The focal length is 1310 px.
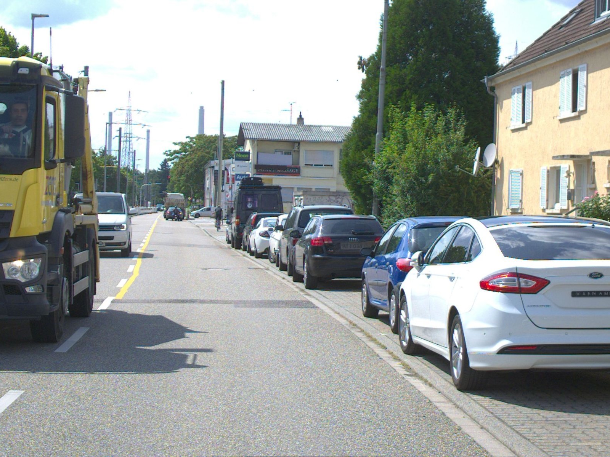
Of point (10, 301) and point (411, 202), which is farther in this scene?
point (411, 202)

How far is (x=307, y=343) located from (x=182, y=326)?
7.85 feet

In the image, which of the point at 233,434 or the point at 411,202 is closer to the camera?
the point at 233,434

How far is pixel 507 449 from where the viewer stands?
8.62 metres

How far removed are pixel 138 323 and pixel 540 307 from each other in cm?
831

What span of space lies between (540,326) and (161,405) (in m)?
3.00

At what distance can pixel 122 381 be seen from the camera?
37.8 feet

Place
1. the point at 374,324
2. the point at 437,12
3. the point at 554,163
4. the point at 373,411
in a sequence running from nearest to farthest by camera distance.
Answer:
the point at 373,411 → the point at 374,324 → the point at 554,163 → the point at 437,12

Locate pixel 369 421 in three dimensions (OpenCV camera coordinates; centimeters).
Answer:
(48, 142, 968)

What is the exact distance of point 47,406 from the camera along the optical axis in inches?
396

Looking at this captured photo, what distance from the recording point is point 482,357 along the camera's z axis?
34.8 ft

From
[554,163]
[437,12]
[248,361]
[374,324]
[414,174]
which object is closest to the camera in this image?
[248,361]

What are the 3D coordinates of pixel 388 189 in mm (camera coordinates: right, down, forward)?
(3606, -1650, 56300)

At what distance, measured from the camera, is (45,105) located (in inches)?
628

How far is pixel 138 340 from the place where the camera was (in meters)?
15.1

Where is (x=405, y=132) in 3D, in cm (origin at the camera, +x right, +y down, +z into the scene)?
(428, -405, 5564)

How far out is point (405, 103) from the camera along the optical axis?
5912cm

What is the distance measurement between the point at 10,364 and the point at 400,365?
385 centimetres

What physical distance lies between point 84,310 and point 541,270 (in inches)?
266

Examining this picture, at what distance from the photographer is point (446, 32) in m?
59.6

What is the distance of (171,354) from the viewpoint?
13.8 metres

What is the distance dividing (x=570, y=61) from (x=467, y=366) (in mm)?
30785

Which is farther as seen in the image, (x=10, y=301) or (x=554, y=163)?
(x=554, y=163)
